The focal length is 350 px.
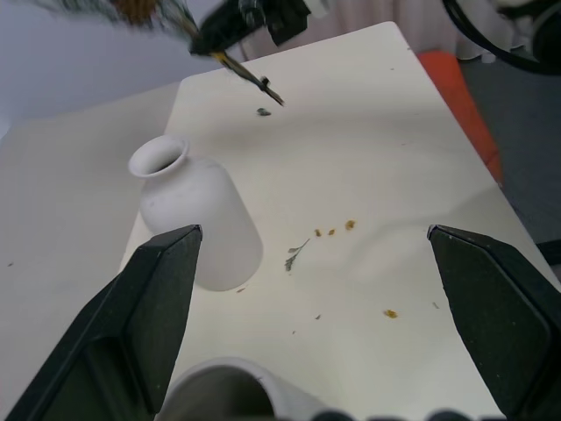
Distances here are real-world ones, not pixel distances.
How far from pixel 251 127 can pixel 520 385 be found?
1.502 feet

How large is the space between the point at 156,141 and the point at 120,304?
0.224 metres

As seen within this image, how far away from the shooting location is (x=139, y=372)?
6.4 cm

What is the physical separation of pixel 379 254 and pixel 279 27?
203mm

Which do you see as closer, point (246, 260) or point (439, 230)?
point (439, 230)

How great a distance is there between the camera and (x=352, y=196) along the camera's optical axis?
35.6 centimetres

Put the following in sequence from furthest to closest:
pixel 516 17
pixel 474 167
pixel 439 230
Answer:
1. pixel 474 167
2. pixel 516 17
3. pixel 439 230

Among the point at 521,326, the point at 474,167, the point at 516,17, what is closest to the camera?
the point at 521,326

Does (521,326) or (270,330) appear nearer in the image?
(521,326)

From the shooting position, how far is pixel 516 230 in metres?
0.283

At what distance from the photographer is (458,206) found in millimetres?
313

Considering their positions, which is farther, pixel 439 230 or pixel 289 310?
pixel 289 310

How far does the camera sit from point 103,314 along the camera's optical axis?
6.3 centimetres

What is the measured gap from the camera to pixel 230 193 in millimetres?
281

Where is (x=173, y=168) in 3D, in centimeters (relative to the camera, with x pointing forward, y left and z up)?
(23.9, 7.4, 3.0)

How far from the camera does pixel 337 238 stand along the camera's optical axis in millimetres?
328

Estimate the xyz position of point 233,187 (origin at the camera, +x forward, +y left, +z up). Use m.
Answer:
(0.294, 0.040, 0.021)

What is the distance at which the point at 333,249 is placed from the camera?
32.1 cm

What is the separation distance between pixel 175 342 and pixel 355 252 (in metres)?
0.250

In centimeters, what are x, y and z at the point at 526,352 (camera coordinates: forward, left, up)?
(6.4, -4.7, -2.7)

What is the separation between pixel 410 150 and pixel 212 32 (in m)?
0.237

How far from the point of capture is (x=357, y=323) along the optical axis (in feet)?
0.887

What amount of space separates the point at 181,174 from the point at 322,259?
0.147 m
